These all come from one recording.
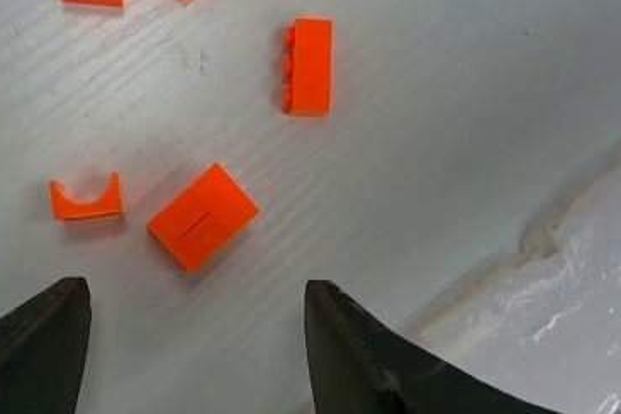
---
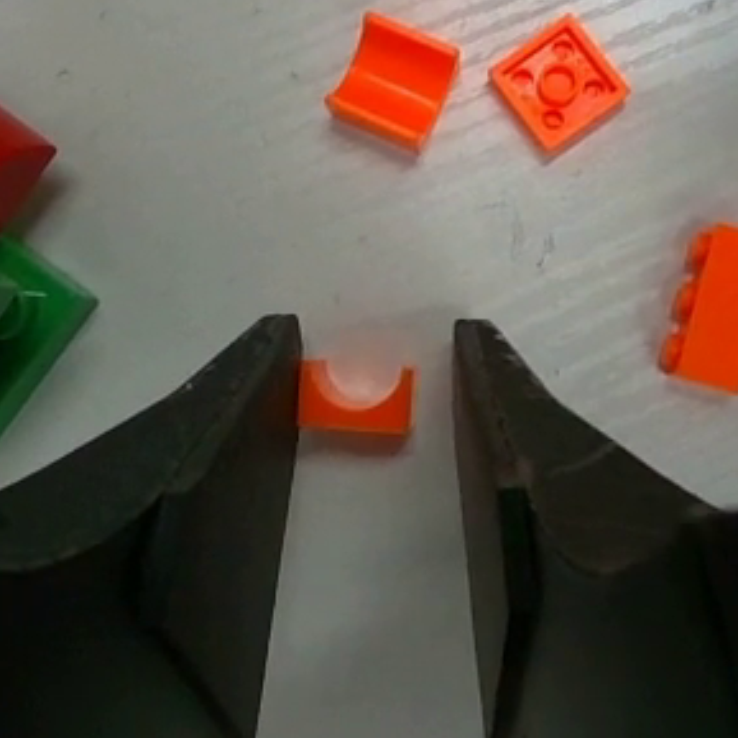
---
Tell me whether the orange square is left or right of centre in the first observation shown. Left
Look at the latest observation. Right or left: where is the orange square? Right
